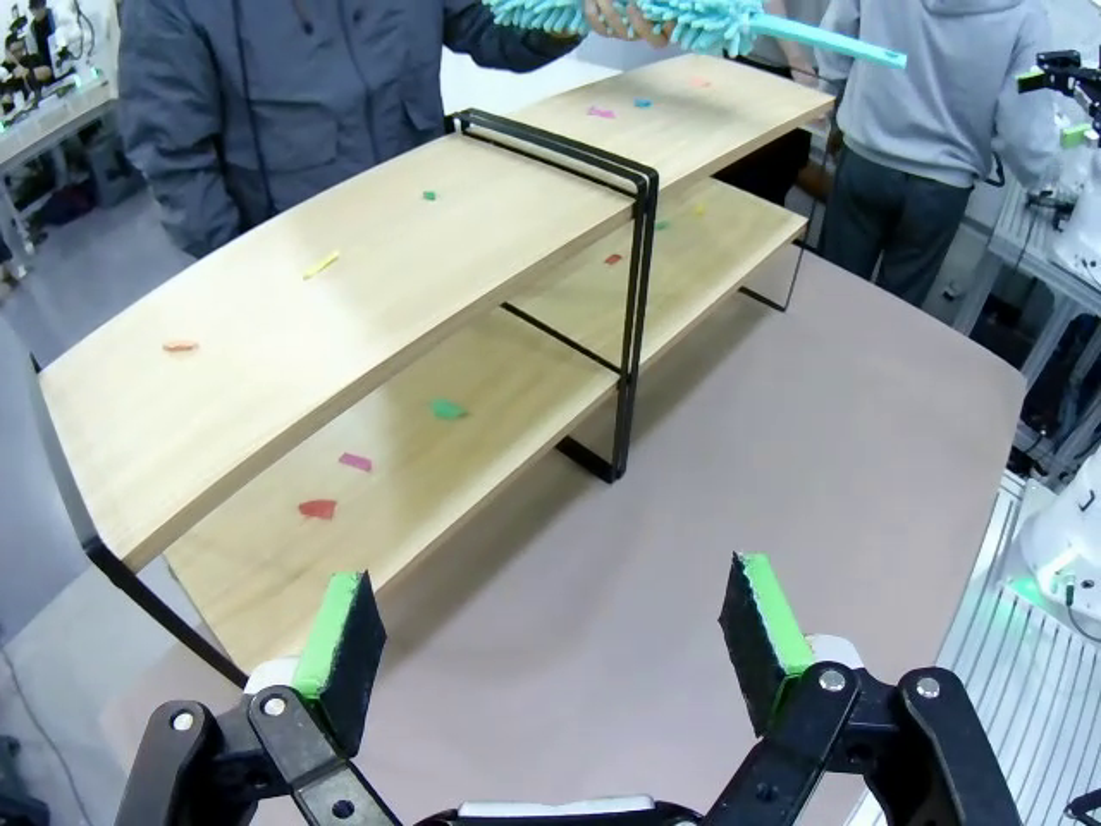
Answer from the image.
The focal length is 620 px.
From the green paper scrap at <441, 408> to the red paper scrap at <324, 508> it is 5 inches.
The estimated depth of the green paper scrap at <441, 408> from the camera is 21 inches.
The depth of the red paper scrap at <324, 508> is 18 inches.
